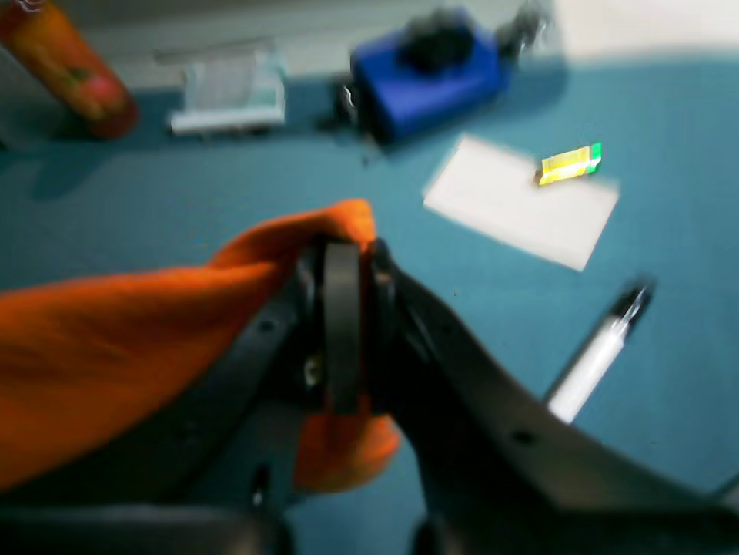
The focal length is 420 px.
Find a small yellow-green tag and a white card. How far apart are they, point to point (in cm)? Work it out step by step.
Small yellow-green tag: pixel (570, 163), depth ≈ 34.9 cm
White card: pixel (516, 202), depth ≈ 34.7 cm
Difference in the image plane ≈ 5.6 cm
Depth difference = 34.9 - 34.7 = 0.2 cm
Distance = √(difference in the image plane² + depth difference²) = √(5.6² + 0.2²) = 5.6 cm
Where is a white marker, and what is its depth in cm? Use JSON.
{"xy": [590, 354], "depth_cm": 28.2}
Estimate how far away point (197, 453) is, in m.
0.05
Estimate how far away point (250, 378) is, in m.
0.07
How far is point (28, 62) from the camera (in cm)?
34.1
